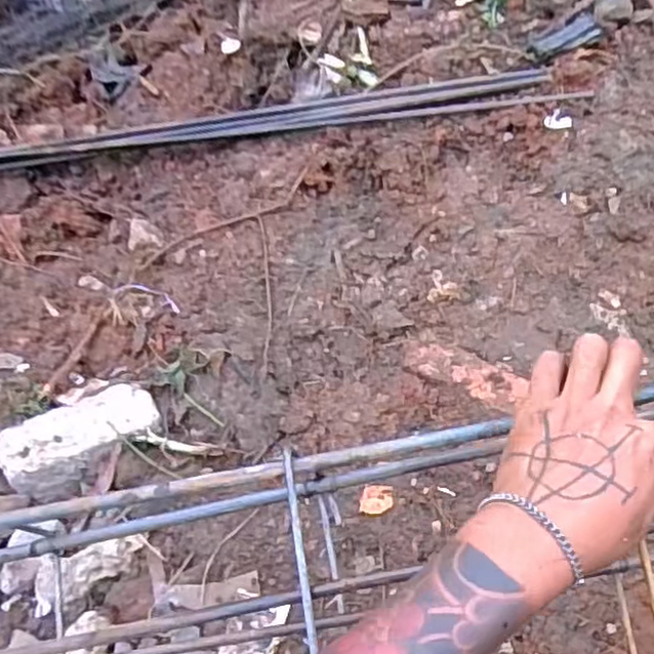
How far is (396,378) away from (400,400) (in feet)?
0.08

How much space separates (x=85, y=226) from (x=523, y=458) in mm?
739

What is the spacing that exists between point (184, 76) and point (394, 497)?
0.63 metres

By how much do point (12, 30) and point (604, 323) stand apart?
955 millimetres

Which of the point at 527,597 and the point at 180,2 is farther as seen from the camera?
the point at 180,2

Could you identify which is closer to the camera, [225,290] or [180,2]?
[225,290]

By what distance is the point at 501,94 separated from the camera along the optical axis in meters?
0.85

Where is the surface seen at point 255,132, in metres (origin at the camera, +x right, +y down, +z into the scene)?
(-0.072, -0.222, 0.921)

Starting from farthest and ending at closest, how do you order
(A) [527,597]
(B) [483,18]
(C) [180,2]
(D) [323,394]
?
(C) [180,2] > (B) [483,18] > (D) [323,394] > (A) [527,597]

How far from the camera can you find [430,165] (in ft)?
2.73

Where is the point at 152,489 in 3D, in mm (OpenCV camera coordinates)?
(-102, 102, 426)

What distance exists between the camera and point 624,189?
768 mm

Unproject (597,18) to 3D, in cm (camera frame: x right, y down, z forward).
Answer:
(34.6, -37.5, 89.1)

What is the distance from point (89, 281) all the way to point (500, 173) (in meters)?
0.50

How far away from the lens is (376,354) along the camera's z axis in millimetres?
724

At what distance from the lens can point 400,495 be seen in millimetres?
646

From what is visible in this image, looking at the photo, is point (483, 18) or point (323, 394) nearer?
point (323, 394)

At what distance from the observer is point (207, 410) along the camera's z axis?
725 millimetres

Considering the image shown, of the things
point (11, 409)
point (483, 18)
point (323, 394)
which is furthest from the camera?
point (483, 18)

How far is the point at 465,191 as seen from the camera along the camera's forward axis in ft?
2.65

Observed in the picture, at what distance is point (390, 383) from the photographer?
0.70 m

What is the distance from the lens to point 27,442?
74.8cm

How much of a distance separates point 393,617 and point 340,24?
830 millimetres
